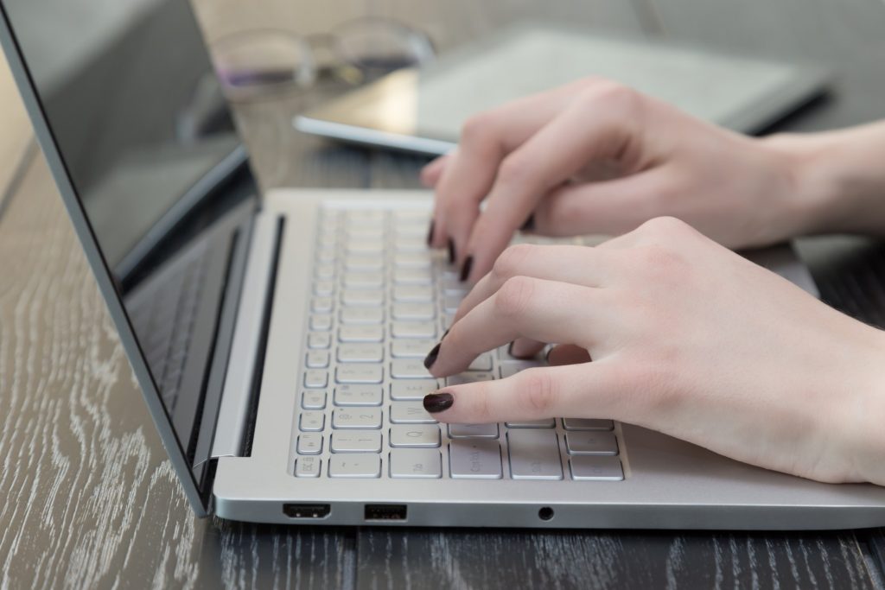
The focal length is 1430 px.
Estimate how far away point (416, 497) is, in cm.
45.6
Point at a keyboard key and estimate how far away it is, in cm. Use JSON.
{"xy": [475, 459], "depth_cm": 46.9}
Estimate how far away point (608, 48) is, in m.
0.74
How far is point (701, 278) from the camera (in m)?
0.48
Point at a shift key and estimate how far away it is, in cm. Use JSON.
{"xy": [533, 454], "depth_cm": 47.1}
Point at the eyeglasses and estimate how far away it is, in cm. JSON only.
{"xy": [316, 56], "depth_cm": 78.2}
